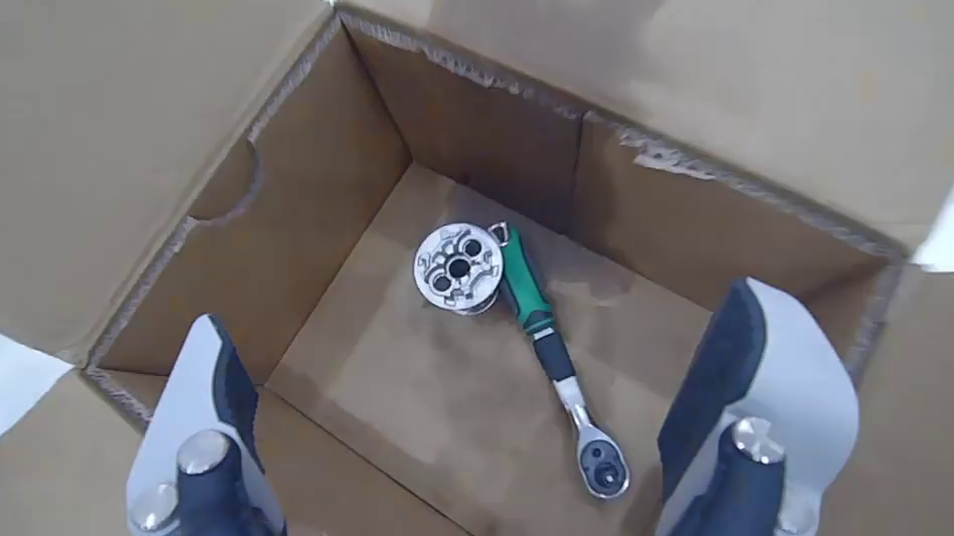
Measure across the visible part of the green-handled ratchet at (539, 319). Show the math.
True span ≈ 20.3 cm
Opposite edges: (498, 222), (615, 497)
Span in the image = √((615 − 498)² + (497 − 222)²) = 299 px
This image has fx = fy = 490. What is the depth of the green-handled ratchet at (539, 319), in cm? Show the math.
Depth = focal length × true span / span in the image = 490 × 20.3 / 299 = 33.3 cm
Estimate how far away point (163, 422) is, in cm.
8.7
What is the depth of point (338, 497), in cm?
27.6
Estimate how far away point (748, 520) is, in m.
0.067
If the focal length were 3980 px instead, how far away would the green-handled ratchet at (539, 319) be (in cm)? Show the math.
Depth = focal length × true span / span in the image = 3980 × 20.3 / 299 = 270.2 cm
